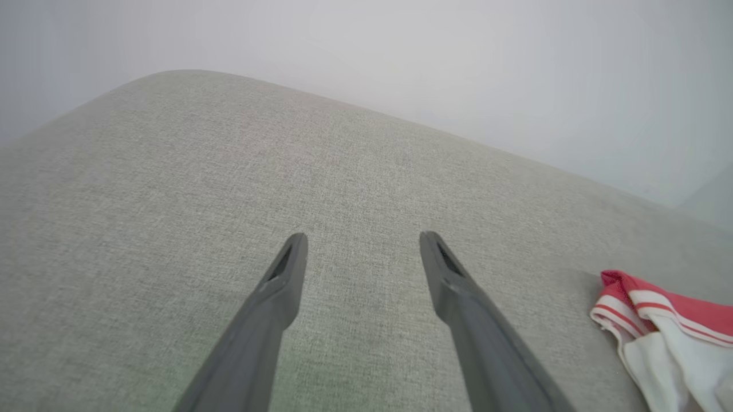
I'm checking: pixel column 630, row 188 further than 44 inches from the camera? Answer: no
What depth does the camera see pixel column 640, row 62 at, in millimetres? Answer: 439 millimetres from the camera.
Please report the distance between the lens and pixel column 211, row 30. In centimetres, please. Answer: About 45.5 centimetres from the camera.
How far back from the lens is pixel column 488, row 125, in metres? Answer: That's 0.528 metres.
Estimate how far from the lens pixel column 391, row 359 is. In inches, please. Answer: That's 5.5 inches.
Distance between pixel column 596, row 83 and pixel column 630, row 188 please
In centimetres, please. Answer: About 28.0 centimetres apart.
